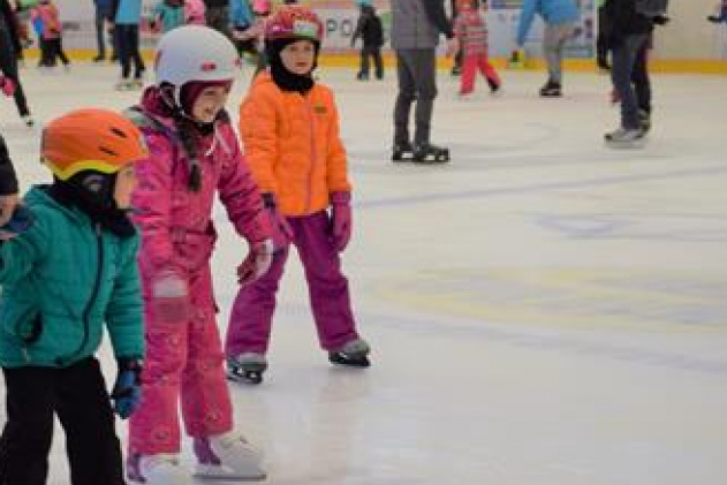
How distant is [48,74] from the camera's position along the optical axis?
2205 cm

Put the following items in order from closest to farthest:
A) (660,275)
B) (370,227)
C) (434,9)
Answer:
1. (660,275)
2. (370,227)
3. (434,9)

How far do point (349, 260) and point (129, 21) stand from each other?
528 inches

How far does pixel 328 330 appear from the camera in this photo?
5069 mm

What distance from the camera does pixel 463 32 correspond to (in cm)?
1694

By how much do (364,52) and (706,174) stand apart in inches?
402

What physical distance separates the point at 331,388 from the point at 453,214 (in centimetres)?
374

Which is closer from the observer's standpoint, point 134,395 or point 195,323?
point 134,395

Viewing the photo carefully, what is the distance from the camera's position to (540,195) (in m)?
9.18

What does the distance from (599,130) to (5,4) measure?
4749 mm

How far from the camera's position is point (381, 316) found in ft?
19.2

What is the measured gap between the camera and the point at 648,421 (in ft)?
14.4

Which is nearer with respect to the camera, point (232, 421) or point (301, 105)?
point (232, 421)

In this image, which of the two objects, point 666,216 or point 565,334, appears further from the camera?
point 666,216

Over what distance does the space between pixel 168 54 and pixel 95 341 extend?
2.59 feet

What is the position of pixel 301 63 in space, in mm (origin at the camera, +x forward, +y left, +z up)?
(4841, 185, 531)

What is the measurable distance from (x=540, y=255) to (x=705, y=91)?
10259 millimetres

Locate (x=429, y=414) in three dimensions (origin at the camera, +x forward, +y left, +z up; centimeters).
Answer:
(448, -18, -47)

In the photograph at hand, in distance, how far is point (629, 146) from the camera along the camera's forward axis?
11730 millimetres

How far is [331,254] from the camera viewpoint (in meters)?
5.00

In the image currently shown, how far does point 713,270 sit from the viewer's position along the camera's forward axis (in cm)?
682

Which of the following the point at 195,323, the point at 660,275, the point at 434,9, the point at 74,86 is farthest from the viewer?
the point at 74,86

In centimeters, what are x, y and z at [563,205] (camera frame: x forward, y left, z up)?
(878, -107, 20)
